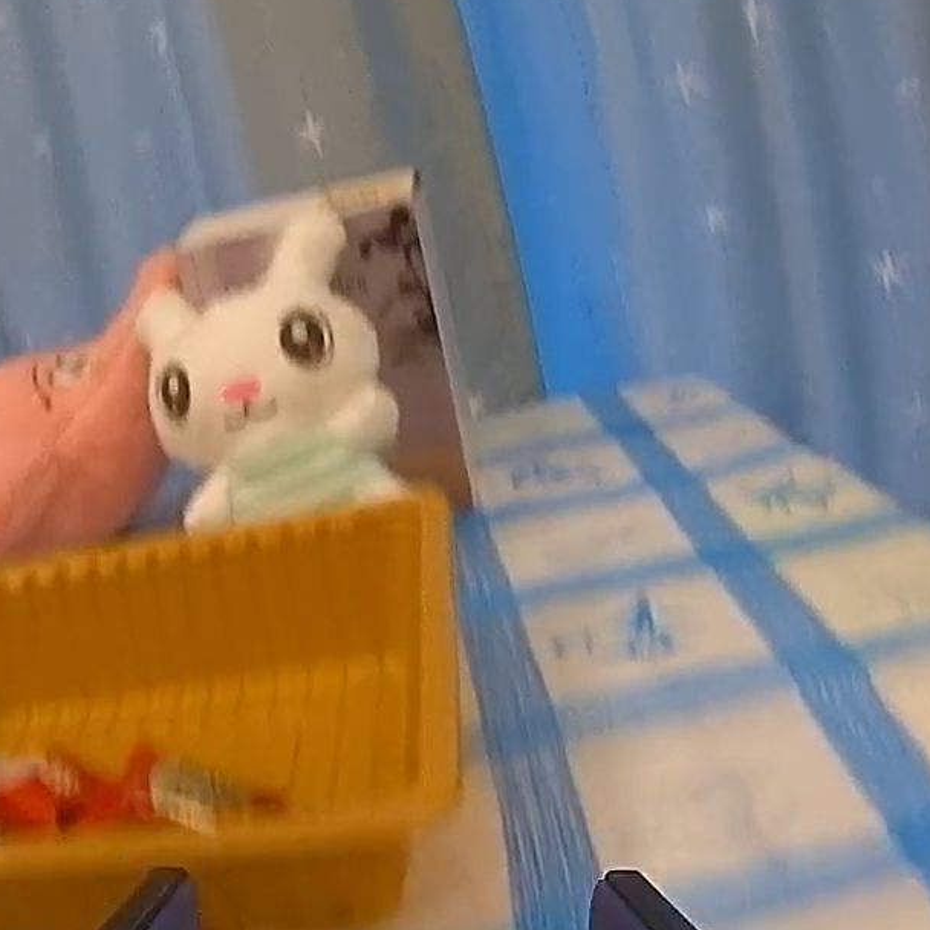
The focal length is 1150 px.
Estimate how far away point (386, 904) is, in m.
0.35
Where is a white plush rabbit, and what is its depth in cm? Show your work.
Pixel: (265, 380)
Edge pixels: (149, 402), (377, 341)
Span in pixels = √((377 − 149)² + (402 − 341)²) = 236 px
Actual span ≈ 12.3 cm
Depth = focal length × actual span / span in pixels = 1150 × 12.3 / 236 = 59.9 cm
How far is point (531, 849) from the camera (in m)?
0.38
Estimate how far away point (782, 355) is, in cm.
80.7
